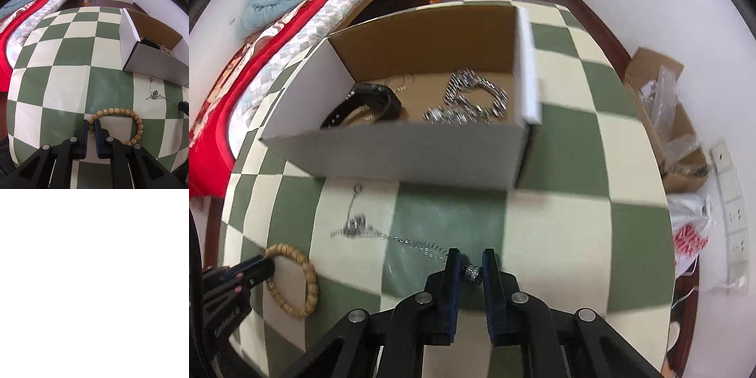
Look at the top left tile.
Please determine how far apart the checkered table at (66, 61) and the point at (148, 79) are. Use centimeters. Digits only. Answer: 16
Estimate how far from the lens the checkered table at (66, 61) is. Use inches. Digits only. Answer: 6
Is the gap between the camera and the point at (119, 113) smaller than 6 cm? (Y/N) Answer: N
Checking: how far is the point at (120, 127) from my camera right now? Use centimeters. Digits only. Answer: 13
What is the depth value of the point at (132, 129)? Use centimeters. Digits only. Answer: 13
